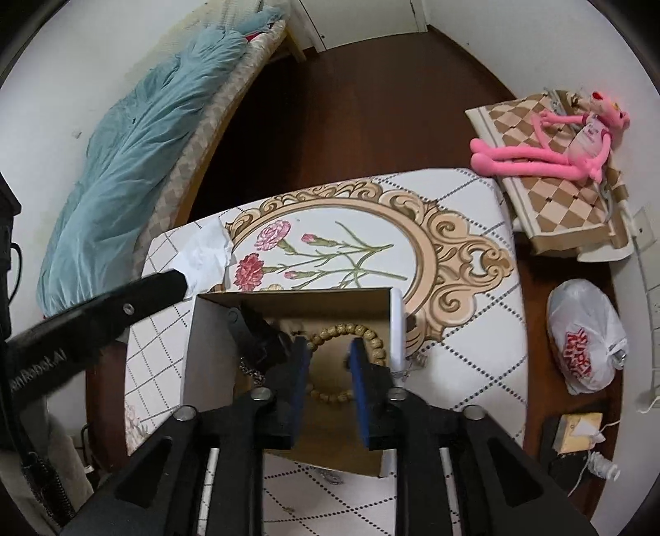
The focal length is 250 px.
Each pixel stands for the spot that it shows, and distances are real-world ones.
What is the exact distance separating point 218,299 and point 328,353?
0.361 ft

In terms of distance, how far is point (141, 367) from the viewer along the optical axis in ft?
1.030

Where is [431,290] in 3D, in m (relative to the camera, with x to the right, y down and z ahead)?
(0.089, 0.008, 0.207)

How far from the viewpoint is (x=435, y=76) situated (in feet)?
2.994

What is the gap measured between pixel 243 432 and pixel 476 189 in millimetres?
274

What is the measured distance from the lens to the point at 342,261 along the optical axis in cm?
24.7

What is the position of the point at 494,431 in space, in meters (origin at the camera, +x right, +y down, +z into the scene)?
(0.048, 0.044, 0.052)

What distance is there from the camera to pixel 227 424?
0.061m

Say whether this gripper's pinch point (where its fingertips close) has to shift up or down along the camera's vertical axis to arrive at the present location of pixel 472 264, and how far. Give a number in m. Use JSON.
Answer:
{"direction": "up", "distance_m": 0.051}

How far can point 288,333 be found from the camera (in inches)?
9.41

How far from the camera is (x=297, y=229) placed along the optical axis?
280 mm

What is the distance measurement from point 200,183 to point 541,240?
0.848 metres

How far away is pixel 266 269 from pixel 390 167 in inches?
28.29

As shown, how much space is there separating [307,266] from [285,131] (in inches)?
44.18

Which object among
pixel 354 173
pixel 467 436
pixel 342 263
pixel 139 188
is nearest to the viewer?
pixel 467 436

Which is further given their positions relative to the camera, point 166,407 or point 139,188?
point 139,188

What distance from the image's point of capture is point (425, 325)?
0.655ft

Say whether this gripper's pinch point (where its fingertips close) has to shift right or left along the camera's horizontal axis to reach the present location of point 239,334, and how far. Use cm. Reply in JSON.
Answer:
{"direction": "left", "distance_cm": 7.5}

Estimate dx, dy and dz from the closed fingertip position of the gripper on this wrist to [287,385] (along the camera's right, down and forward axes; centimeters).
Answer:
(-1.5, -0.1, -4.9)

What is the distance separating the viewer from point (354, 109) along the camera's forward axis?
99.3 centimetres

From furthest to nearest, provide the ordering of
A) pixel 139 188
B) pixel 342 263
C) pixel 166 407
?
pixel 139 188, pixel 166 407, pixel 342 263

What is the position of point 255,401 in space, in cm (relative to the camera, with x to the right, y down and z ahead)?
(-2.2, 3.7, 6.9)

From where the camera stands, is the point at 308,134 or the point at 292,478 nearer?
the point at 292,478

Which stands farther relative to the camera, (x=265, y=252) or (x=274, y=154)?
(x=274, y=154)

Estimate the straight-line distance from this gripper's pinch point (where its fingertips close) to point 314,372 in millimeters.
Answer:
101

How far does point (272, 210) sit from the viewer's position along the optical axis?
304mm

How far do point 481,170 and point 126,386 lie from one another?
2.727ft
